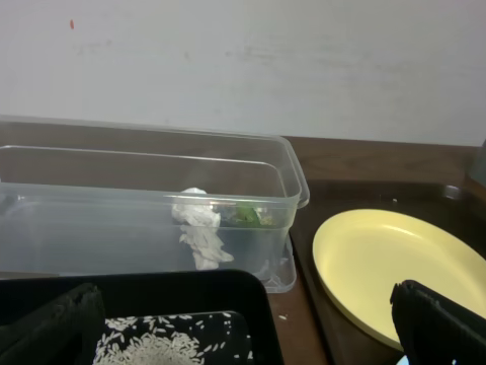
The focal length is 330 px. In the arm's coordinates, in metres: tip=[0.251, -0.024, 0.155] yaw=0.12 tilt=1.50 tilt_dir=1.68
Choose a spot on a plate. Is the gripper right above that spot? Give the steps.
Plate: at (380, 247)
Going straight down, the gripper lands: below the picture
Error right in the picture ≈ 0.169 m
Error up in the picture ≈ 0.214 m
Picture right, in the arm's axes = (cos(yaw), sin(yaw)) = (cos(0.12), sin(0.12)) = (0.993, 0.120)
Picture up, in the arm's axes = (-sin(yaw), cos(yaw)) = (-0.120, 0.993)
Move = error right × picture right + error up × picture up = 0.169 × (0.993, 0.120) + 0.214 × (-0.120, 0.993) = (0.142, 0.233) m
Goal = tip + move = (0.251, -0.024) + (0.142, 0.233) = (0.393, 0.209) m
Distance to move = √(0.142² + 0.233²) = 0.273 m
Lined up (within 0.02 m)? 0.273 ≥ 0.02, so no
